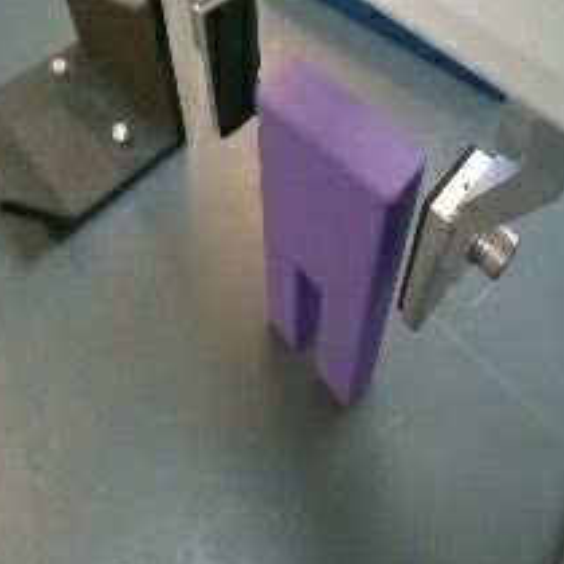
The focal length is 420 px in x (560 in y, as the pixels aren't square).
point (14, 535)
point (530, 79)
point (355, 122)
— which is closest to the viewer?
point (530, 79)

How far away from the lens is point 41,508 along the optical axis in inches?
6.81

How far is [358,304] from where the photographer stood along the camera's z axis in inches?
5.62

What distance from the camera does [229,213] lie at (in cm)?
24.3

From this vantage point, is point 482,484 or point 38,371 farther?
point 38,371

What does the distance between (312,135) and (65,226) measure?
0.581 feet

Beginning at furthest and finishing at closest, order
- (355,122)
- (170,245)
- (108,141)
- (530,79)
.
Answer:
(108,141) > (170,245) > (355,122) > (530,79)

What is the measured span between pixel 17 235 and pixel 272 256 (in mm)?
158

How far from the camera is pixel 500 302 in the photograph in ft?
0.701

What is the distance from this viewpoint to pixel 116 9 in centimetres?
24.0

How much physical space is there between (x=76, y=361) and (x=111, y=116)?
12.9 cm

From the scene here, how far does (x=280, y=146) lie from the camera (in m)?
0.133

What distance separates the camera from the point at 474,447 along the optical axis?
18.1cm

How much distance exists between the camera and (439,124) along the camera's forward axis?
277mm

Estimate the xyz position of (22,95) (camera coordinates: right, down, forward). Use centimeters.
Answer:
(-17.2, -9.3, 28.2)

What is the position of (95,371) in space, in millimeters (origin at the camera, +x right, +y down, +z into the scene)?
(-87, 32, 200)

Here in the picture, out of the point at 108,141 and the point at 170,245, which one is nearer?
the point at 170,245

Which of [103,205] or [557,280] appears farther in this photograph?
[103,205]

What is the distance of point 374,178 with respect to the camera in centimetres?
11.2

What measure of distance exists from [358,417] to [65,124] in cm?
22.5

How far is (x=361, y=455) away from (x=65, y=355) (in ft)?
0.469

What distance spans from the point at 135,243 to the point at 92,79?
0.115 meters

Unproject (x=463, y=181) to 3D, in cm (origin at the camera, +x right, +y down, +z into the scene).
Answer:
(4.9, -2.0, 11.0)
